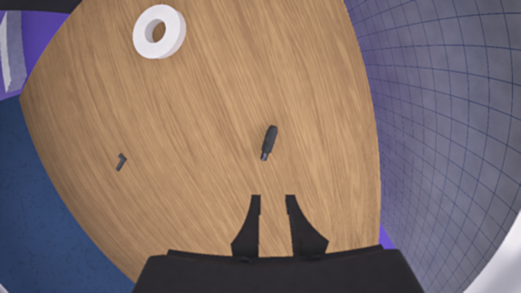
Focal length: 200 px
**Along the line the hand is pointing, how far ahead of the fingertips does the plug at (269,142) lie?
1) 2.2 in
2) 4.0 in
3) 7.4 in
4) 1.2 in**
2) 4.0 in

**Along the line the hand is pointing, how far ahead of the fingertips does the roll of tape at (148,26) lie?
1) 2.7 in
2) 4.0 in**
2) 4.0 in

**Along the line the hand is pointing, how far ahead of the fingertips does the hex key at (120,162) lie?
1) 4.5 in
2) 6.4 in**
1) 4.5 in

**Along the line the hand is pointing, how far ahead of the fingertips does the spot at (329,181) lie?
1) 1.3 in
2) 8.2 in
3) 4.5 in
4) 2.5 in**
3) 4.5 in

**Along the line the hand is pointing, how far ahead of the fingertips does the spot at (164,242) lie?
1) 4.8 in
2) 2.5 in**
1) 4.8 in

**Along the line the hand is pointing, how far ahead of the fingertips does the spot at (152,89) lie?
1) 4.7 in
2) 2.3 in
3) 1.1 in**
1) 4.7 in

